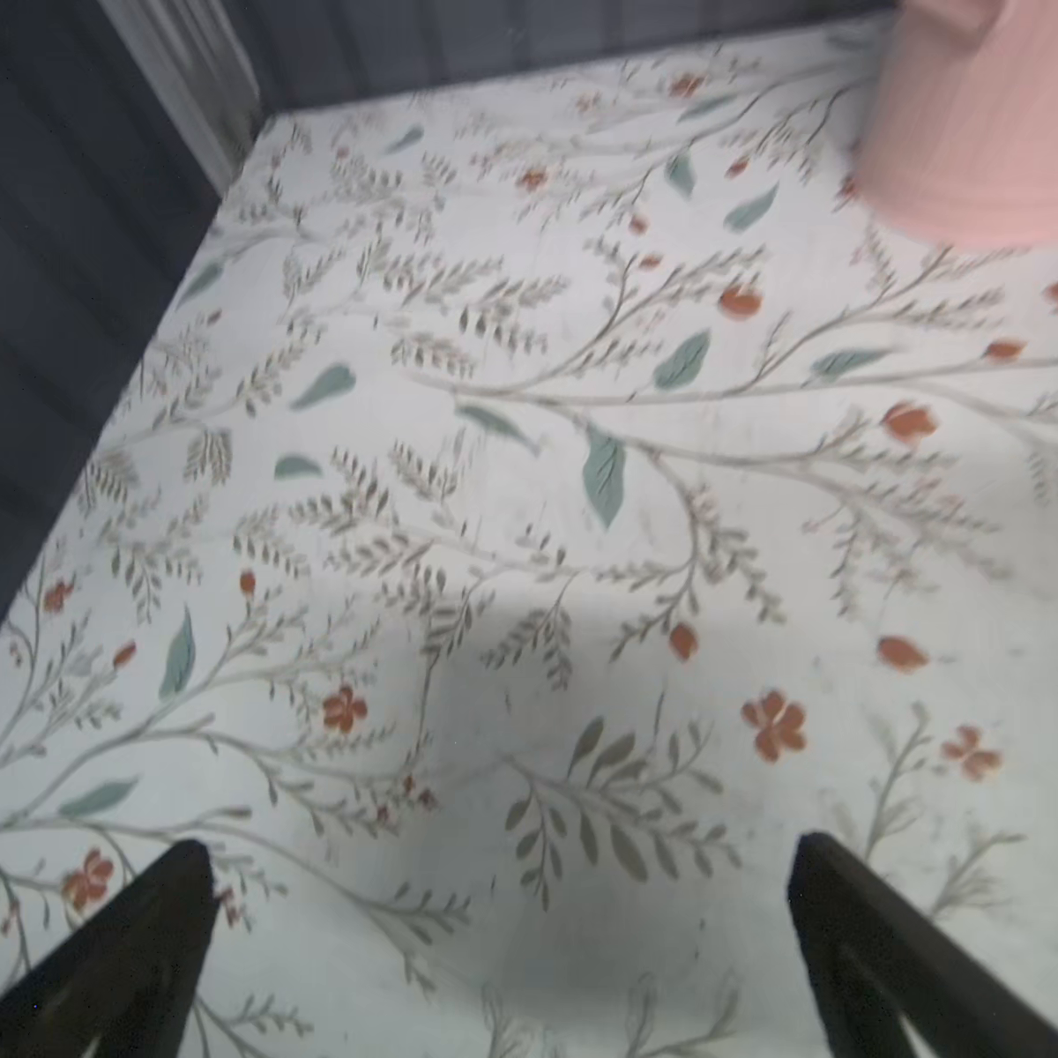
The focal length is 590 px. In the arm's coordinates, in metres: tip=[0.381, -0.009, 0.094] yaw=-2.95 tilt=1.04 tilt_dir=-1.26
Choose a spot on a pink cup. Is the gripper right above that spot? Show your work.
Pink cup: pixel (1029, 104)
Going straight down, the gripper lands at: (553, 887)
Gap right in the image ≈ 0.162 m
Gap up in the image ≈ 0.189 m
Image right, in the arm's axes = (cos(yaw), sin(yaw)) = (cos(-2.95), sin(-2.95)) = (-0.982, -0.190)
Image up, in the arm's axes = (-sin(yaw), cos(yaw)) = (0.190, -0.982)
Move = gap right × image right + gap up × image up = 0.162 × (-0.982, -0.190) + 0.189 × (0.190, -0.982) = (-0.123, -0.216) m
New position = tip + move = (0.381, -0.009) + (-0.123, -0.216) = (0.258, -0.225) m
Distance to move = √((-0.123)² + (-0.216)²) = 0.249 m
Lined up (within 0.02 m)? 0.249 ≥ 0.02, so no
